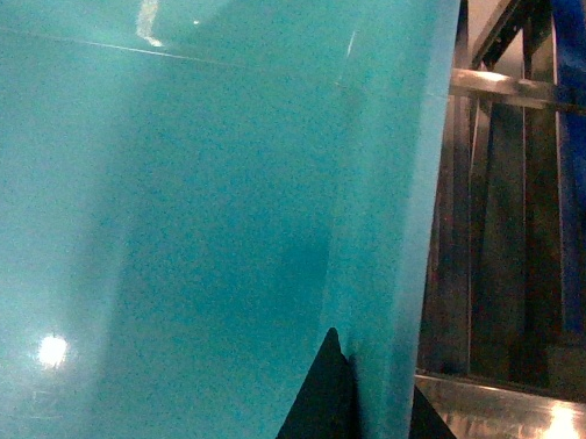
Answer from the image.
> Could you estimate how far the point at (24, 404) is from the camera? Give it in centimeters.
around 16.2 centimeters
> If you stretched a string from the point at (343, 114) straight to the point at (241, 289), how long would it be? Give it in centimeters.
around 7.8 centimeters
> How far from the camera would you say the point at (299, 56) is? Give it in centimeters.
around 17.9 centimeters
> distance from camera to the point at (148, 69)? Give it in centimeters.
around 19.1 centimeters
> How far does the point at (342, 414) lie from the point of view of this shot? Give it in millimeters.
around 72 millimeters
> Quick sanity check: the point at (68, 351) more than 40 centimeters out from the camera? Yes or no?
no
